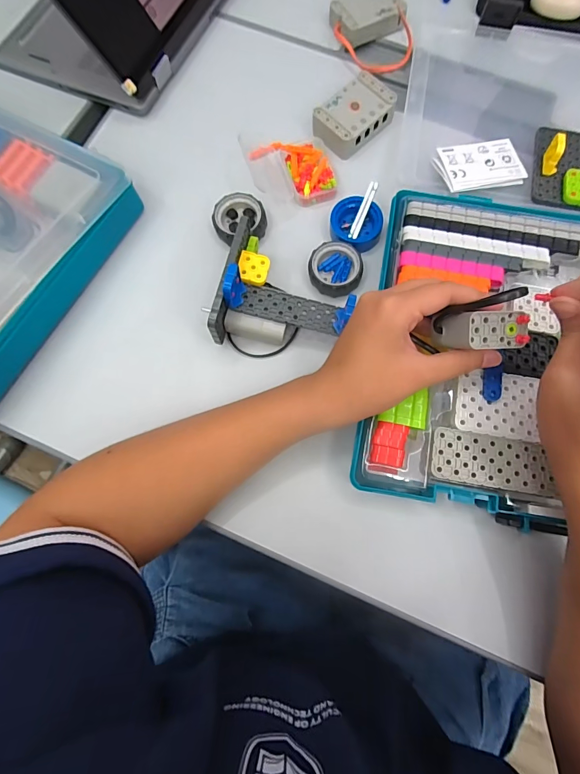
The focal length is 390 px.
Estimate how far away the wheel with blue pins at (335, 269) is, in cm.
35.4
